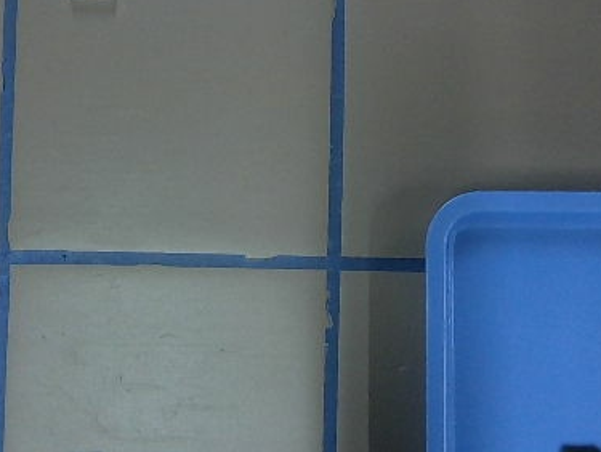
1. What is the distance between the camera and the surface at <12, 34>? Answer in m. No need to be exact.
0.54 m
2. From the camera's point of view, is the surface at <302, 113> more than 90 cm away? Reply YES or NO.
NO
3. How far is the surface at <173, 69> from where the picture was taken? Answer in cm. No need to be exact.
54 cm
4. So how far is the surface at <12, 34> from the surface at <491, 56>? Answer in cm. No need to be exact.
35 cm
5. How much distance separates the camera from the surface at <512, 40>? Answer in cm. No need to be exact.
54 cm
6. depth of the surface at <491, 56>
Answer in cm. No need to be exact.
54 cm
